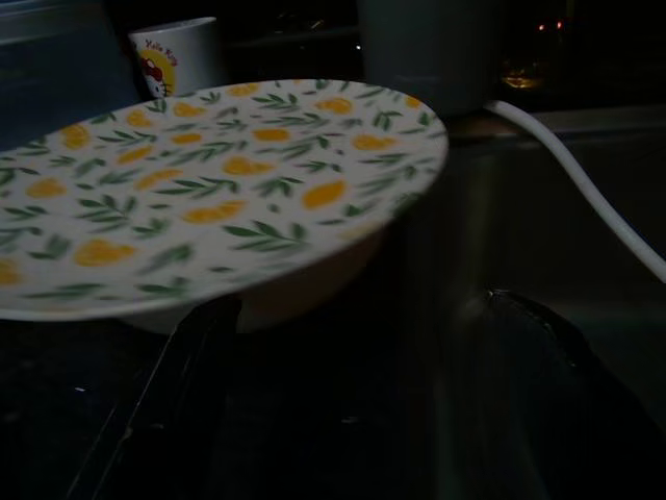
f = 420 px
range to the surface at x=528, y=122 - 30.1cm
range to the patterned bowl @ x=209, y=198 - 17.9cm
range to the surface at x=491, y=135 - 31.0cm
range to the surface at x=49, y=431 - 14.3cm
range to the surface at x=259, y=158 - 20.1cm
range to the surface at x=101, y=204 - 18.5cm
